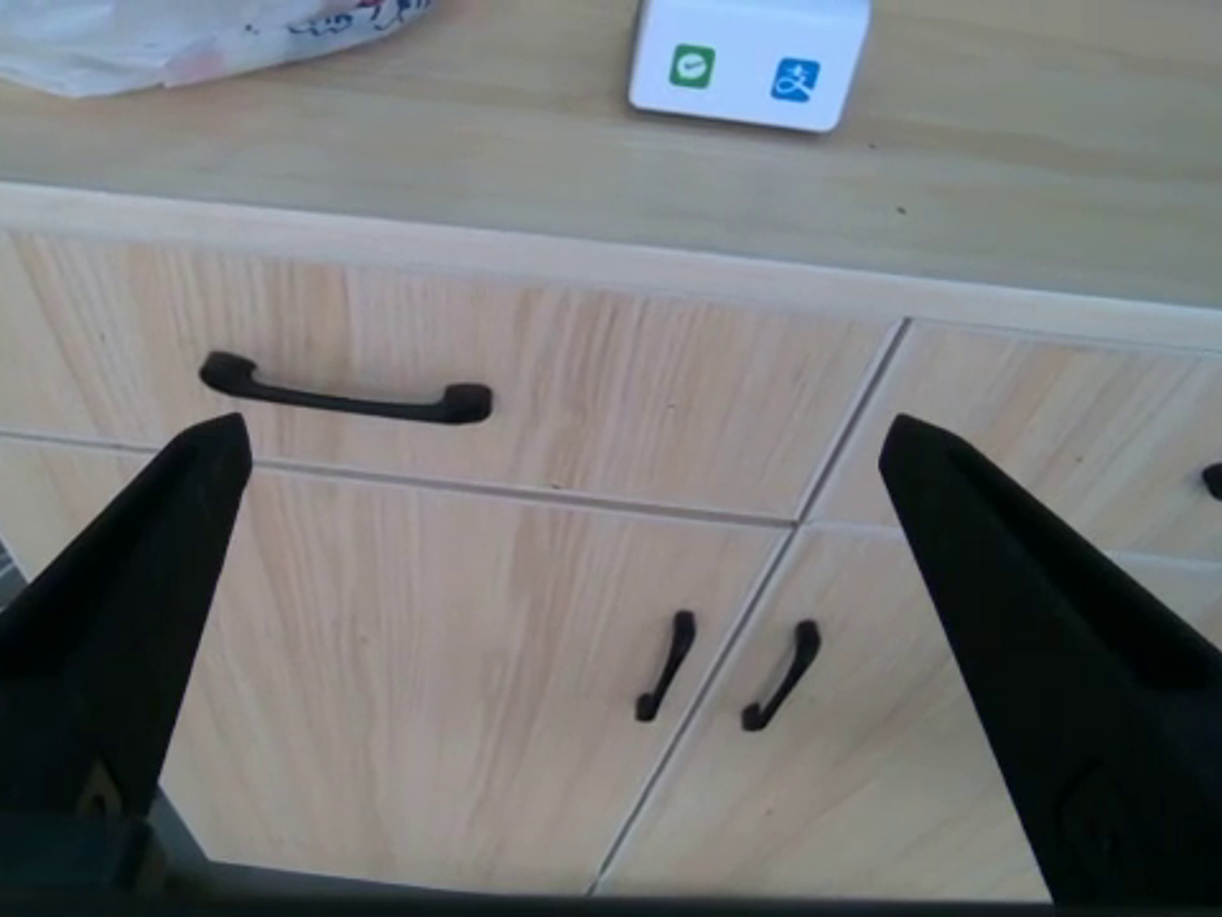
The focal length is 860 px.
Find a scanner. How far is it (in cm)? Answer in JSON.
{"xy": [749, 57], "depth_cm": 36.3}
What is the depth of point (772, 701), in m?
0.54
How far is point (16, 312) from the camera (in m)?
0.37
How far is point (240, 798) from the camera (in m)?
0.82
